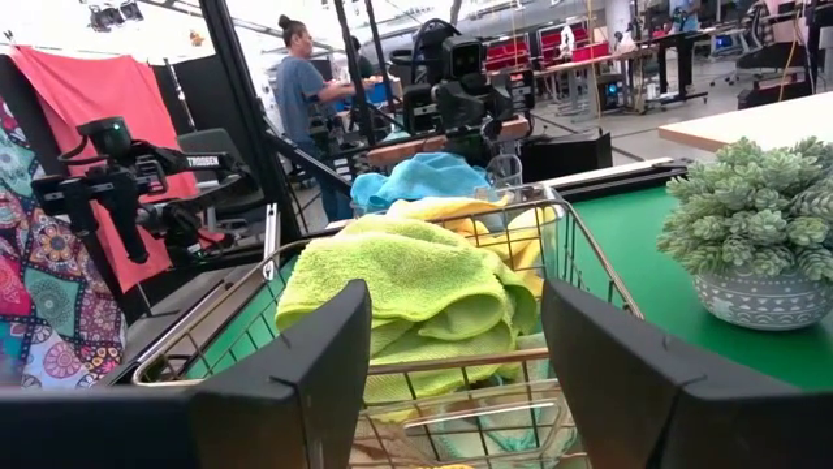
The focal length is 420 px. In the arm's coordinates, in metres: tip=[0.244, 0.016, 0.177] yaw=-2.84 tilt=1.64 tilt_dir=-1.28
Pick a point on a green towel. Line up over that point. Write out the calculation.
Green towel: at (456, 308)
Spot straight below the gripper: below the picture
Error right in the picture ≈ -0.001 m
Error up in the picture ≈ 0.170 m
Picture right, in the arm's axes = (cos(yaw), sin(yaw)) = (cos(-2.84), sin(-2.84)) = (-0.955, -0.297)
Picture up, in the arm's axes = (-sin(yaw), cos(yaw)) = (0.297, -0.955)
Move = error right * picture right + error up * picture up = -0.001 * (-0.955, -0.297) + 0.170 * (0.297, -0.955) = (0.051, -0.162) m
Target = tip + move = (0.244, 0.016) + (0.051, -0.162) = (0.295, -0.146) m
Distance to move = sqrt(0.051^2 + (-0.162)^2) = 0.170 m
Already lined up (within 0.02 m)? 0.170 >= 0.02, so no
